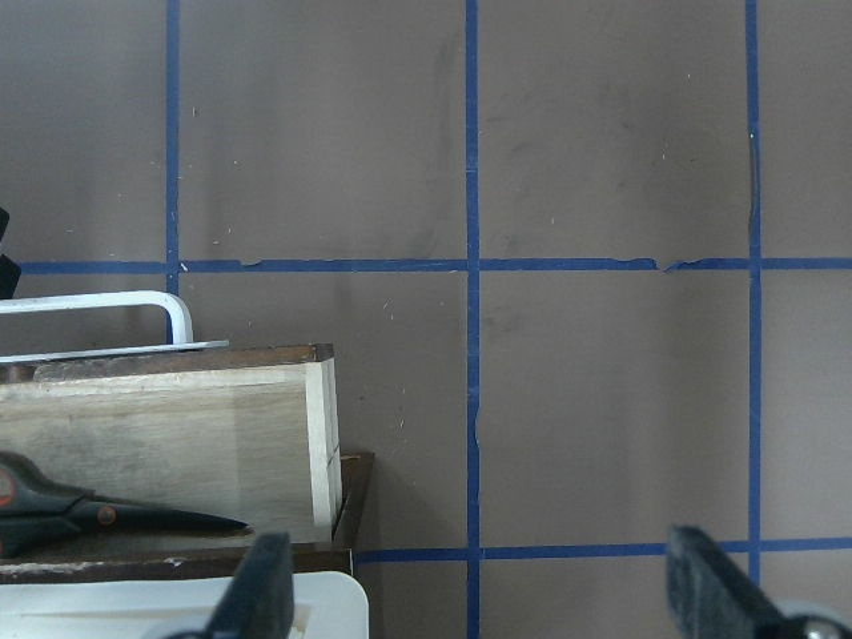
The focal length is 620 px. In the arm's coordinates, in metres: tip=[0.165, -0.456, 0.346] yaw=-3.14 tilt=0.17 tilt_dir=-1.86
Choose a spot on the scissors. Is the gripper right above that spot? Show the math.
Scissors: at (43, 511)
Spot straight below the gripper: (427, 417)
Gap right in the image ≈ -0.222 m
Gap up in the image ≈ -0.034 m
Image right, in the arm's axes = (cos(yaw), sin(yaw)) = (cos(-3.14), sin(-3.14)) = (-1.000, -0.002)
Image up, in the arm's axes = (-sin(yaw), cos(yaw)) = (0.002, -1.000)
Move = gap right × image right + gap up × image up = -0.222 × (-1.000, -0.002) + (-0.034) × (0.002, -1.000) = (0.222, 0.034) m
Target = tip + move = (0.165, -0.456) + (0.222, 0.034) = (0.387, -0.422) m
Length of the move = √(0.222² + 0.034²) = 0.225 m
Lined up (within 0.02 m)? 0.225 ≥ 0.02, so no
